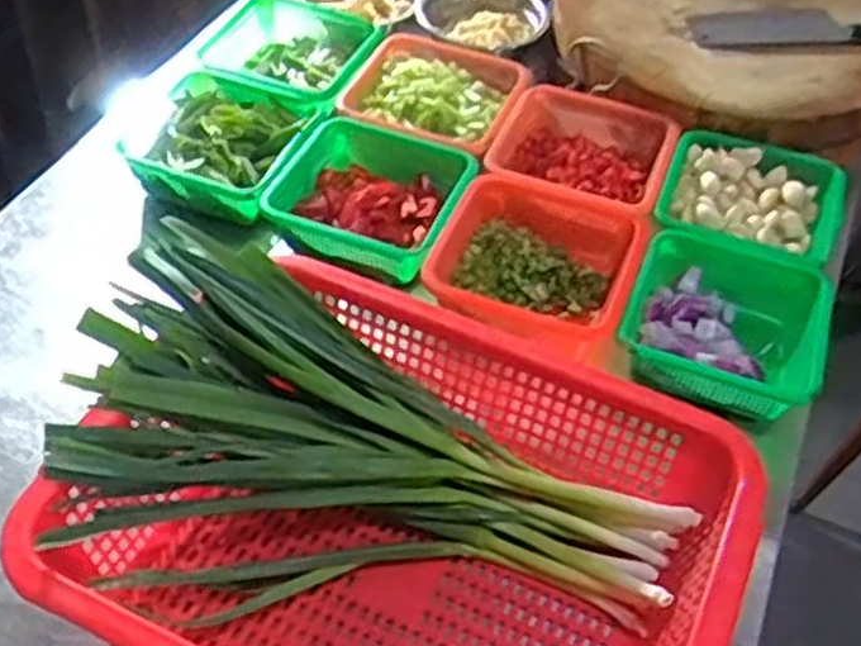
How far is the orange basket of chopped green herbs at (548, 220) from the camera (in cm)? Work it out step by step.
Edges: (440, 234), (630, 296)
Actual size ≈ 19.1 cm
Size in the image = sqrt((630 - 440)^2 + (296 - 234)^2) = 200 px
Focal length ≈ 960 px
Depth = focal length * actual size / size in the image = 960 * 19.1 / 200 = 91.7 cm
